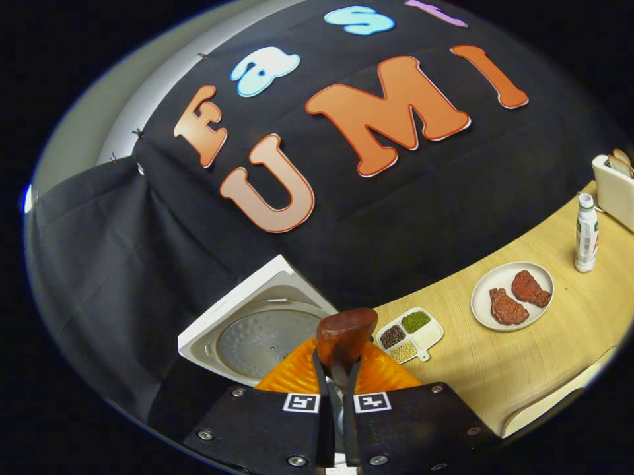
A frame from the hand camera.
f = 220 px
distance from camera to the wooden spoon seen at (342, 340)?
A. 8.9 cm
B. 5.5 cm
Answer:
A
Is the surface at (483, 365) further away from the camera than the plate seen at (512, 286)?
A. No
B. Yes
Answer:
A
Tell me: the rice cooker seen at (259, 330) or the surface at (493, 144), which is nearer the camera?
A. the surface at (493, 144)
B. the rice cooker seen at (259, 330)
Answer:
B
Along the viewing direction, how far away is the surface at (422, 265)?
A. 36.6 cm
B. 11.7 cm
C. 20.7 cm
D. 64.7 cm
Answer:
D
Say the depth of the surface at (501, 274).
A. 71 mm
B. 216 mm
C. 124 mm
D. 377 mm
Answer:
D
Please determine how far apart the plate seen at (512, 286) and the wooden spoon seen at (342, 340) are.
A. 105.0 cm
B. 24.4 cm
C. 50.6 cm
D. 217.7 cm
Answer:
C
